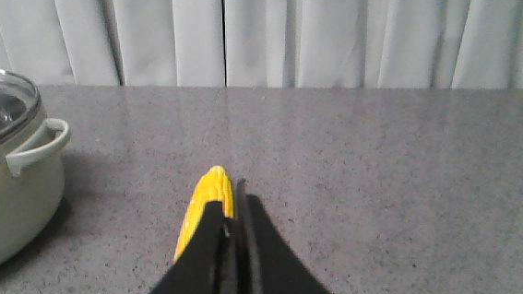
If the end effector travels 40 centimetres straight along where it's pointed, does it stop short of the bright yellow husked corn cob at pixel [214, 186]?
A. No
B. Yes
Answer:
A. No
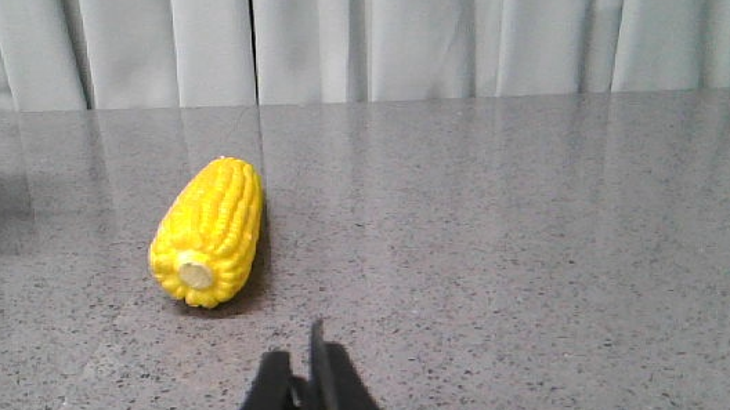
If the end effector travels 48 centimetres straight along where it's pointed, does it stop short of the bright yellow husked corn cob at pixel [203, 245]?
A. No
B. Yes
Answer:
A. No
